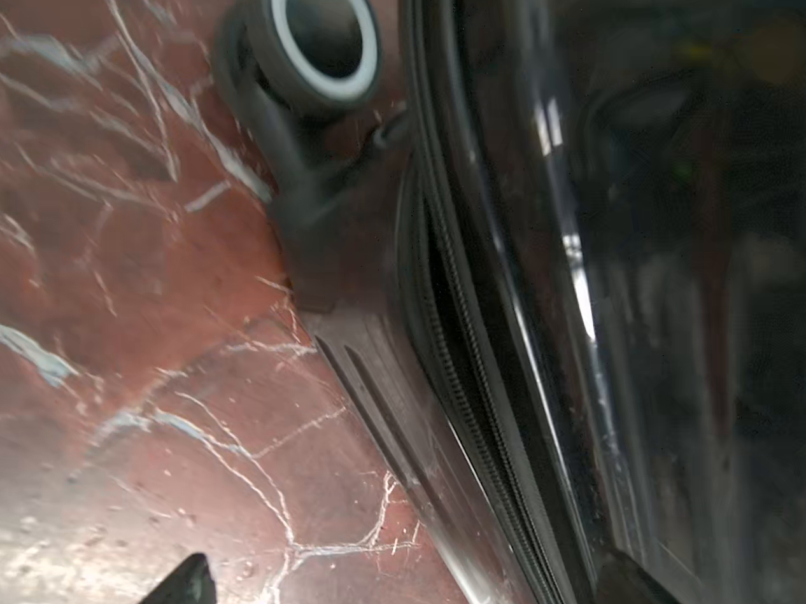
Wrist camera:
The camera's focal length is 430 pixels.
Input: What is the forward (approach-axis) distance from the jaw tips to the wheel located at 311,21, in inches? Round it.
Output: Roughly 5in ahead of the tips.
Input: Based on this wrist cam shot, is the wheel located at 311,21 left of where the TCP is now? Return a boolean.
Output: true
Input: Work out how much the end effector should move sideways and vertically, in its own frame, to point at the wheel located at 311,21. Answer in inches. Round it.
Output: The gripper should go 1in left and 4in up.
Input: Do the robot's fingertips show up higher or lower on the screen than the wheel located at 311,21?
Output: In the camera image, the robot's fingertips appear lower than the wheel located at 311,21.
